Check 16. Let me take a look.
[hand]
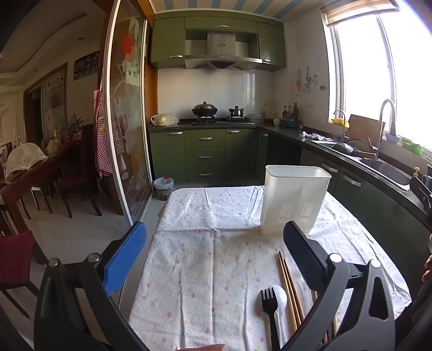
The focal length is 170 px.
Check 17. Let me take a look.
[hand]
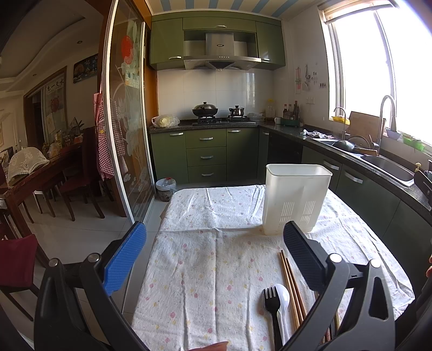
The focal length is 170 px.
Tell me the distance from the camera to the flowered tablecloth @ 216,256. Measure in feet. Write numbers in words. One foot.
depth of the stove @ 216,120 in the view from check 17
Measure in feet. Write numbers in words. Seven feet.
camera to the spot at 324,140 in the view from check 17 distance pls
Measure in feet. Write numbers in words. Three feet.
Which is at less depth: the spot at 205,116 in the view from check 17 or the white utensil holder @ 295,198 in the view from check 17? The white utensil holder @ 295,198 in the view from check 17.
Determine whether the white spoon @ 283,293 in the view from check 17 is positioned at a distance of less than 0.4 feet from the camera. No.
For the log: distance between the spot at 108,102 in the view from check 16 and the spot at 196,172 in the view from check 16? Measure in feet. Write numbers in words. Four feet.
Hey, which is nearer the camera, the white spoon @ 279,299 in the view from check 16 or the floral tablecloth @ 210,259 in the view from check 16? The white spoon.
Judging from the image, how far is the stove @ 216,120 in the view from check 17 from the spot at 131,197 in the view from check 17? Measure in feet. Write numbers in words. Four feet.
